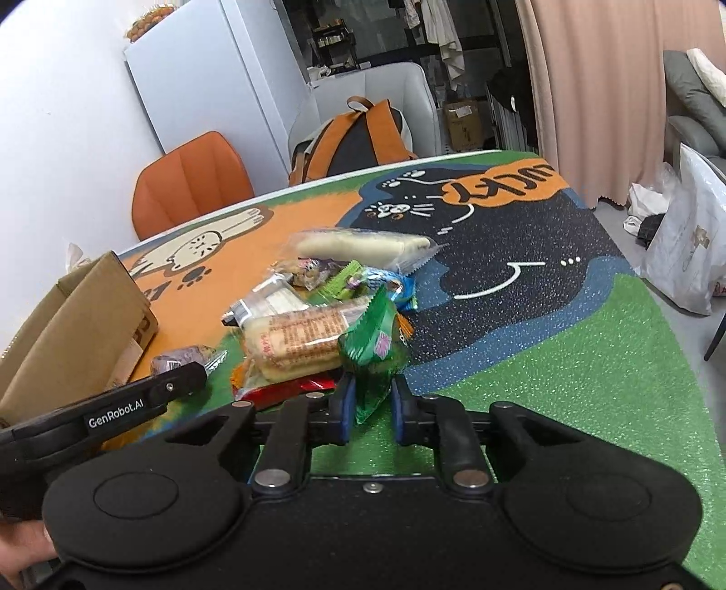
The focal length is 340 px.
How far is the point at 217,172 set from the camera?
3.403 ft

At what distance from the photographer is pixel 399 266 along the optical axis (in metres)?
0.24

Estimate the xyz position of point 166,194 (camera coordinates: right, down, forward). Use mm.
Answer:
(-752, -383, 1036)

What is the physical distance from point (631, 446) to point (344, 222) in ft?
1.13

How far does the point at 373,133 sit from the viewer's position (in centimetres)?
73.4

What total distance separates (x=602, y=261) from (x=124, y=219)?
1320 mm

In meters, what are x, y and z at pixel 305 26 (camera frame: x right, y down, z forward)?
(-0.605, -2.460, 2.281)

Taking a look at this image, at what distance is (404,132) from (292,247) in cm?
56.3

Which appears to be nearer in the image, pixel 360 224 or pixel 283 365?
pixel 283 365

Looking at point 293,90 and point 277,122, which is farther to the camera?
point 293,90

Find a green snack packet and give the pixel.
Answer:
(375,350)

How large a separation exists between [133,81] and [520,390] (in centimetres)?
159.3

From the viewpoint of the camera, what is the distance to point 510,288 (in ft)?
0.73

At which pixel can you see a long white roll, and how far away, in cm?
[359, 245], 26.8 cm

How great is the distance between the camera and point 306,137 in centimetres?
89.2

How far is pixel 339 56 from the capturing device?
2.52 m

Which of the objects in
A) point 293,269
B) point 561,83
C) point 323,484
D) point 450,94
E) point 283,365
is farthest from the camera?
point 450,94

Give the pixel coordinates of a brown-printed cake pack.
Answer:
(300, 345)

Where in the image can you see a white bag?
[681,236]

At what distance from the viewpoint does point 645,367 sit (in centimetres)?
14.2

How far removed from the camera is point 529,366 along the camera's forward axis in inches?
6.79
